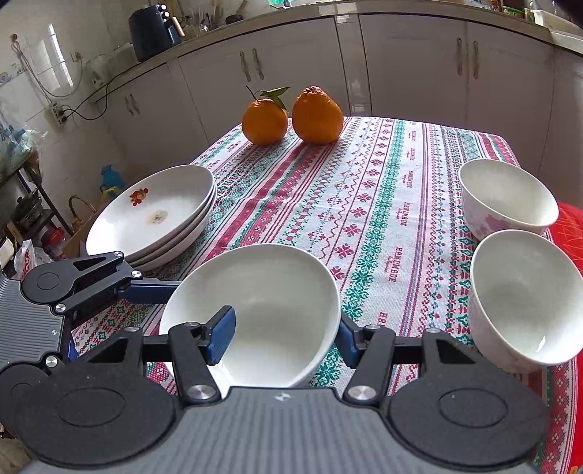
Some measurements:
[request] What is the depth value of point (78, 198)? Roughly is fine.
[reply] about 50 inches
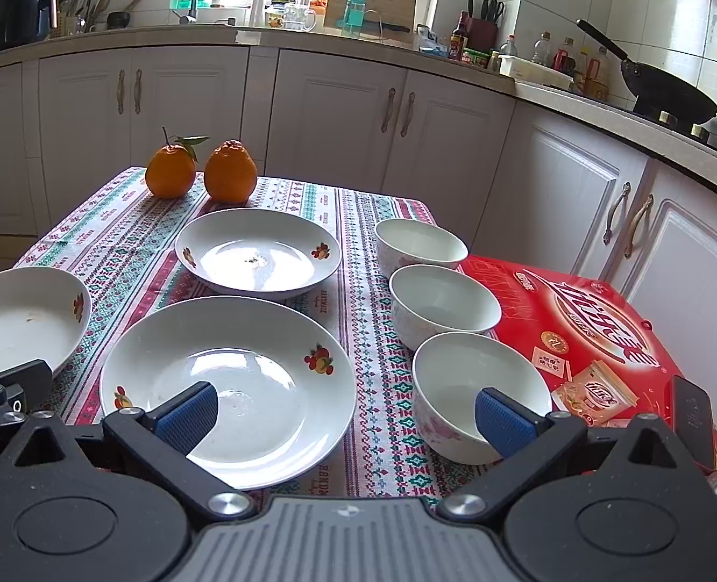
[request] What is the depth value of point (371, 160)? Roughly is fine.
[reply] about 48 inches
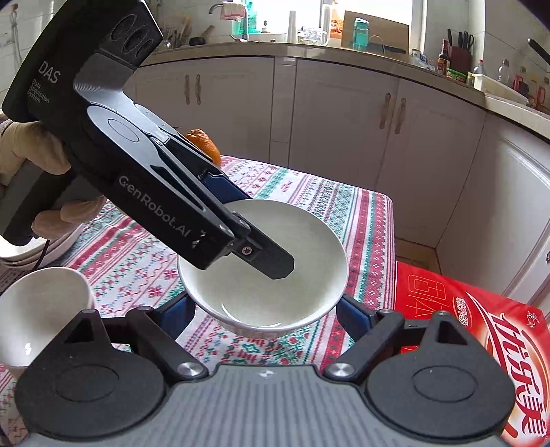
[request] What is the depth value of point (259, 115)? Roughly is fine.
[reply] about 38 inches
